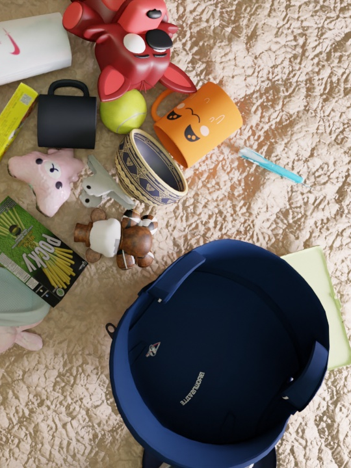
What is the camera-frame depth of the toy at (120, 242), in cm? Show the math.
Edges: (73, 238), (153, 238)
Actual size across the view ≈ 11.2 cm
Size in the image = 153 - 73 = 80 px
Focal length ≈ 600 px
Depth = focal length * actual size / size in the image = 600 * 11.2 / 80 = 84.0 cm
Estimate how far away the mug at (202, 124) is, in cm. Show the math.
Edges: (161, 142), (225, 92)
Actual size across the view ≈ 11.4 cm
Size in the image = sqrt((225 - 161)^2 + (142 - 92)^2) = 81 px
Depth = focal length * actual size / size in the image = 600 * 11.4 / 81 = 84.4 cm
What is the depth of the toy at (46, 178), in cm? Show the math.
Edges: (10, 158), (54, 215)
Actual size across the view ≈ 10.0 cm
Size in the image = sqrt((54 - 10)^2 + (215 - 158)^2) = 72 px
Depth = focal length * actual size / size in the image = 600 * 10.0 / 72 = 83.3 cm
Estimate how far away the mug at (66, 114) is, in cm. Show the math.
Edges: (66, 79), (66, 148)
Actual size across the view ≈ 9.5 cm
Size in the image = 148 - 79 = 69 px
Depth = focal length * actual size / size in the image = 600 * 9.5 / 69 = 82.6 cm
